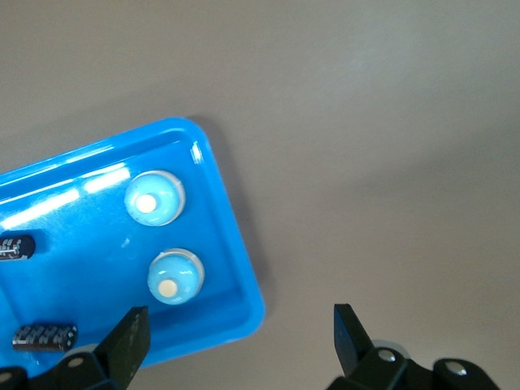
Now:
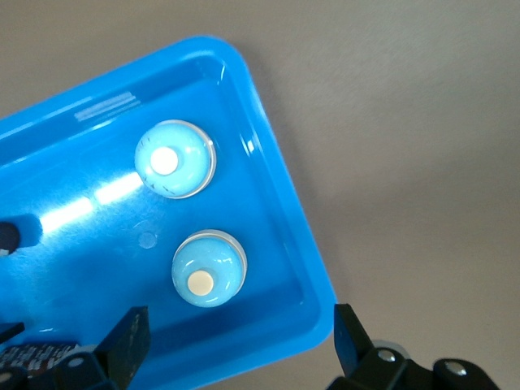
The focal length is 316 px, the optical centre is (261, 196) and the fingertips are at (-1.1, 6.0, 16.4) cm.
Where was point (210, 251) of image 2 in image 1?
[175, 265]
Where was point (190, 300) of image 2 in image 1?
[160, 299]
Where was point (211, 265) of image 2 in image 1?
[176, 276]
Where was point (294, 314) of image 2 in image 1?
[233, 311]
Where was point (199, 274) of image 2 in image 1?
[167, 282]
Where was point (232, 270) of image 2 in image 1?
[192, 279]
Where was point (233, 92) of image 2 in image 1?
[197, 155]
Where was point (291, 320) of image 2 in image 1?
[231, 316]
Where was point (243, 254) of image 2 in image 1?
[201, 267]
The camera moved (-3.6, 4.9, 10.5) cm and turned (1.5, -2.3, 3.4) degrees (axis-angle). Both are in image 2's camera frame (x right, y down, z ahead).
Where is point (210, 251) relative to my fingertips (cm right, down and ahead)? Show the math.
Match in image 1: (175, 265)
Lens distortion: small
Corrected for the turn = (175, 265) rotated by (-1.5, 2.3, -3.4) degrees = (192, 278)
Disparity in y = 278 - 251 = 27 px
Pixels from centre = 278 - 196 = 82 px
Depth = (focal length * move down - pixels from centre * move ahead) / disparity = (316 * 4.9 - 82 * 10.5) / 27 = (1548.4 - 861) / 27 = 687.4 / 27 = 25.5 cm
Right of the camera = (x - centre x) * depth / focal length = (210 - 261) * 25.5 / 316 = -4.1 cm
Down from the camera = (y - centre y) * depth / focal length = (251 - 196) * 25.5 / 316 = 4.4 cm
From the fingertips = (right, down, depth) - fingertips = (-4.1, 4.4, 25.5) - (-1.1, 6.0, 16.4) = (-3.0, -1.6, 9.1) cm
Between the fingers? no
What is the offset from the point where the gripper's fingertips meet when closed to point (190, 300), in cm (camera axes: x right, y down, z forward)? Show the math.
Match in image 1: (160, 299)
Lens distortion: small, but the point shifts too little to triangulate reliably
Estimated depth ≈ 24.8 cm
Right of the camera = (x - centre x) * depth / focal length = (190 - 261) * 24.8 / 316 = -5.6 cm
Down from the camera = (y - centre y) * depth / focal length = (300 - 196) * 24.8 / 316 = 8.2 cm
From the fingertips = (right, down, depth) - fingertips = (-5.6, 8.2, 24.8) - (-1.1, 6.0, 16.4) = (-4.5, 2.2, 8.4) cm
Between the fingers? no
